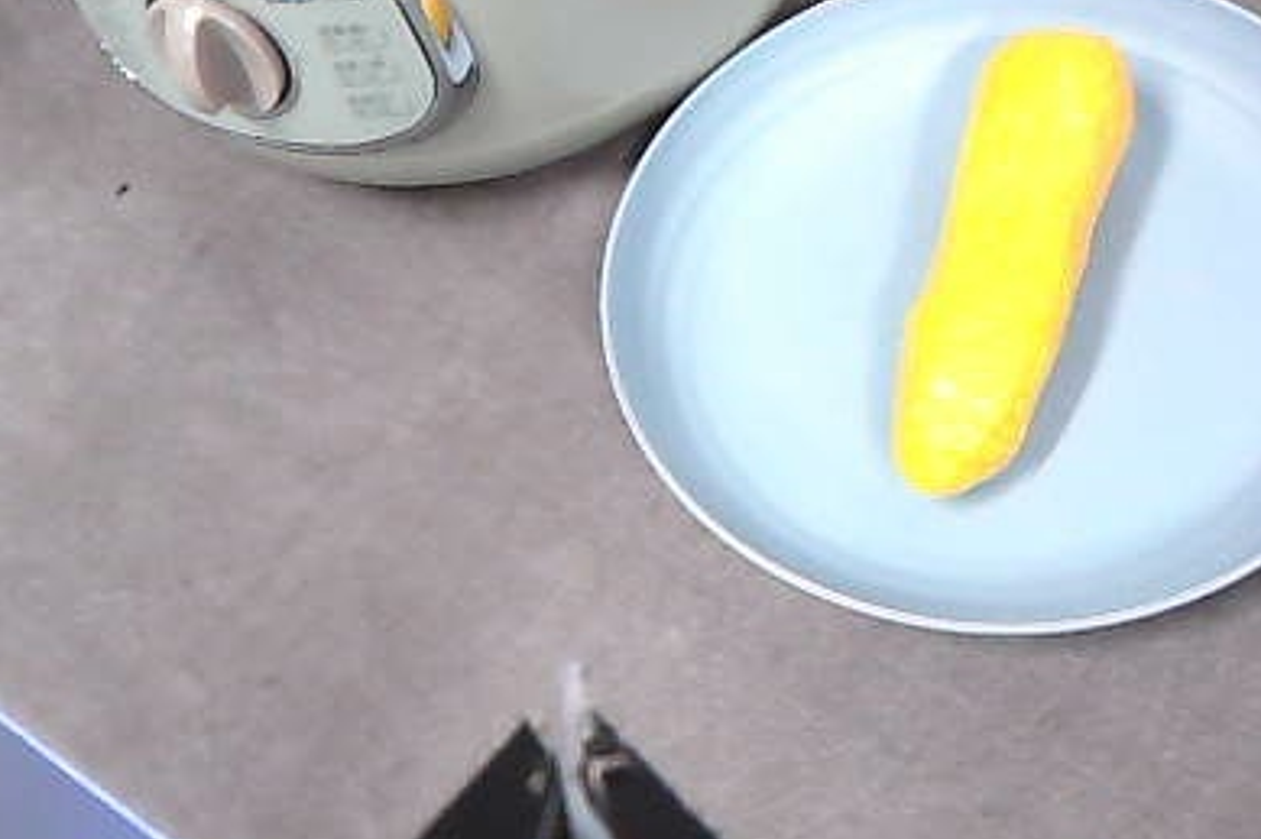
A string stretched from the plate at (x=1236, y=370) to the knob at (x=222, y=56) would measure 26.6 centimetres.
The yellow corn at (x=1048, y=127) has a depth from the camera of 36.3 centimetres.
At its longest, the yellow corn at (x=1048, y=127) measures roughly 12.6 centimetres.
The depth of the knob at (x=222, y=56) is 37.3 centimetres.
